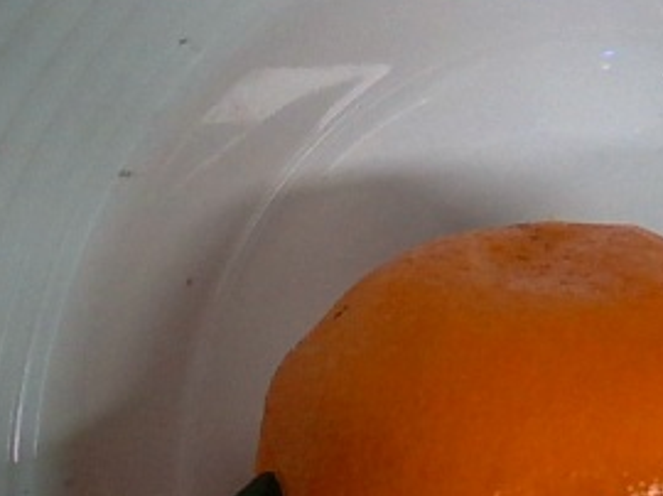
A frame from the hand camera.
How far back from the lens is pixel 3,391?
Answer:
0.107 meters
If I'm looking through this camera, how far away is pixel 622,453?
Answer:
0.079 meters
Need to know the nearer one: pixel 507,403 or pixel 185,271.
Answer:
pixel 507,403
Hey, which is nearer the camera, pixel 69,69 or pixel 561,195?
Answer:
pixel 69,69
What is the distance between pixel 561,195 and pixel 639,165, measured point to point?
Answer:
0.014 meters
